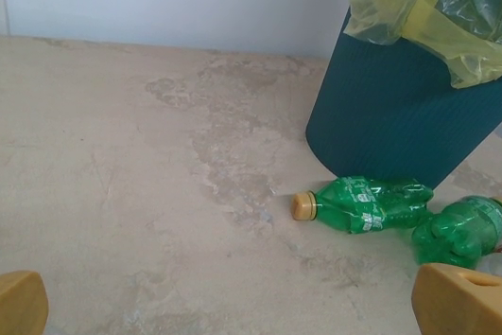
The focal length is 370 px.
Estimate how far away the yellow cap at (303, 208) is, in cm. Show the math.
Physical size ≈ 3.0 cm
Opposite edges: (303, 192), (303, 220)
Size in the image = 220 − 192 = 28 px
Distance from the camera = focal length × physical size ÷ size in the image = 370 × 3.0 ÷ 28 = 39.6 cm
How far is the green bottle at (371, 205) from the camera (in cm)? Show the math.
Physical size ≈ 15.2 cm
Opposite edges: (292, 205), (425, 205)
Size in the image = 425 − 292 = 133 px
Distance from the camera = focal length × physical size ÷ size in the image = 370 × 15.2 ÷ 133 = 42.3 cm
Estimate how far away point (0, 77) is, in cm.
48.2
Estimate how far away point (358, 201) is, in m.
0.400
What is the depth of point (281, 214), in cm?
41.0
